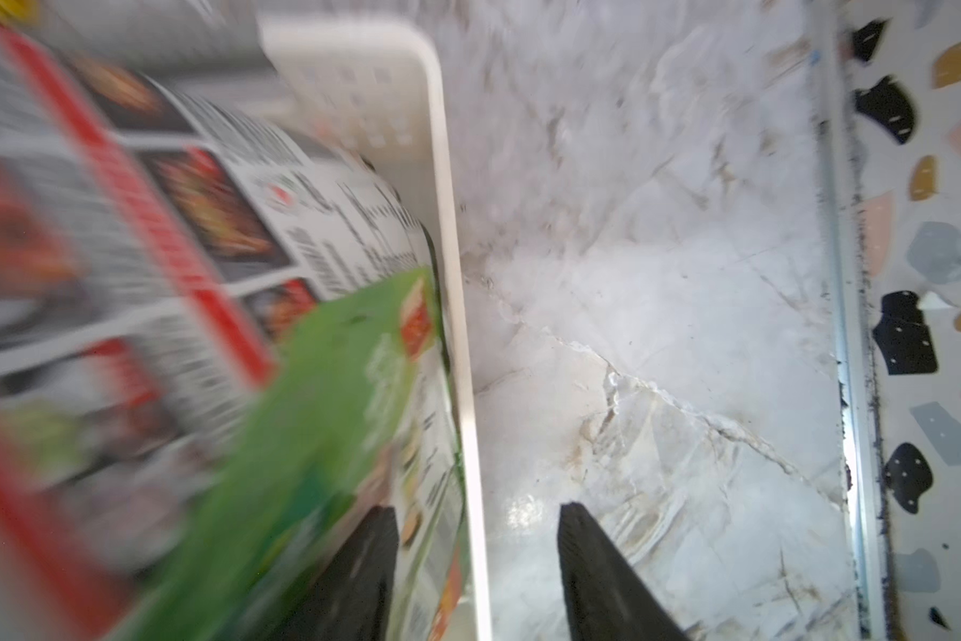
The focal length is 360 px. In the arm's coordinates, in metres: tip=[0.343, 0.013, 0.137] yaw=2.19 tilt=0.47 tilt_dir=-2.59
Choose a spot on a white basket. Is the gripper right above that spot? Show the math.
White basket: at (359, 70)
Spot straight below the gripper: (473, 407)
Gap right in the picture ≈ -0.048 m
Gap up in the picture ≈ 0.142 m
Picture right, in the arm's axes = (cos(yaw), sin(yaw)) = (cos(2.19), sin(2.19)) = (-0.580, 0.814)
Picture up, in the arm's axes = (-sin(yaw), cos(yaw)) = (-0.814, -0.580)
Move = gap right × picture right + gap up × picture up = -0.048 × (-0.580, 0.814) + 0.142 × (-0.814, -0.580) = (-0.088, -0.121) m
Target = tip + move = (0.343, 0.013) + (-0.088, -0.121) = (0.255, -0.108) m
Distance to move = √((-0.088)² + (-0.121)²) = 0.150 m
Lined up (within 0.02 m)? 0.150 ≥ 0.02, so no
